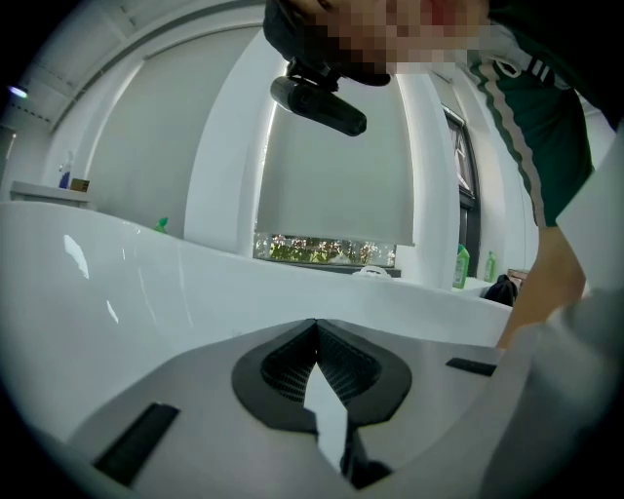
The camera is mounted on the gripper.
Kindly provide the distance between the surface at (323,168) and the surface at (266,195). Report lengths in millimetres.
262 mm
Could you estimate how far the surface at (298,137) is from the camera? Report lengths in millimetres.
556 mm
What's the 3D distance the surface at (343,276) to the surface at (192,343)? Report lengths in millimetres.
472 mm
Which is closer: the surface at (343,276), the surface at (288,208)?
The surface at (343,276)
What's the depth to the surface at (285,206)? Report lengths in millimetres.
572 mm
